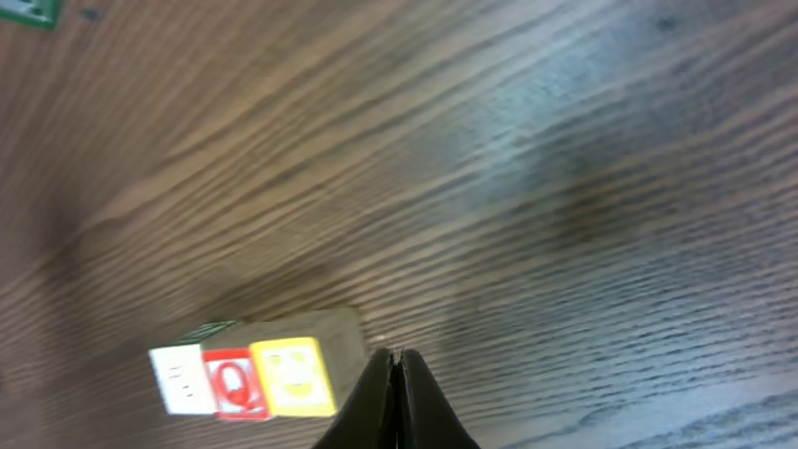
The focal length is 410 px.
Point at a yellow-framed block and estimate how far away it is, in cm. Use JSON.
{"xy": [296, 377], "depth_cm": 14.5}
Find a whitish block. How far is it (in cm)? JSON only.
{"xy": [181, 382], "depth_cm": 17.2}
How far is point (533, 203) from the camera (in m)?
0.133
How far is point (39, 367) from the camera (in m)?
0.277
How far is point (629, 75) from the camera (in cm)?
11.6
